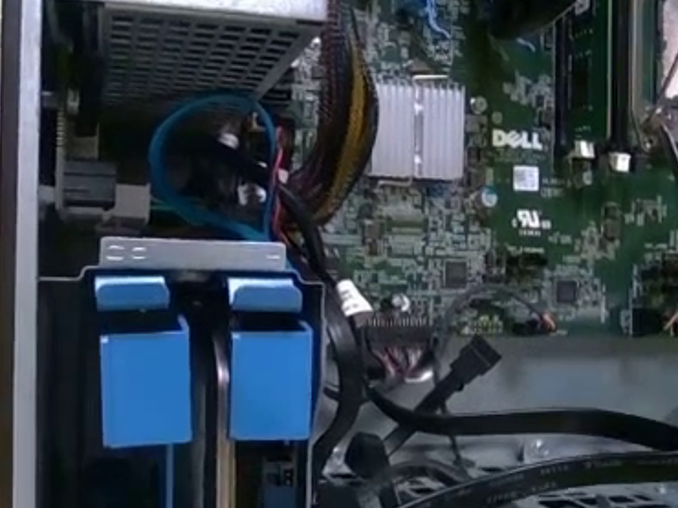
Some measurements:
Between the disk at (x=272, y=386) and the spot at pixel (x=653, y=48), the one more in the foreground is the disk at (x=272, y=386).
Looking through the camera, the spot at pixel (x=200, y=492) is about 18.2 cm away.
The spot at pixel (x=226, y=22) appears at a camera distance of 16.6 cm.
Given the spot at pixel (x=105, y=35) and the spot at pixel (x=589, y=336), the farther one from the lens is the spot at pixel (x=589, y=336).
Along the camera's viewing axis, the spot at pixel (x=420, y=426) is 32.0 cm out.
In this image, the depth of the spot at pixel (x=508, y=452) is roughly 36.0 cm.
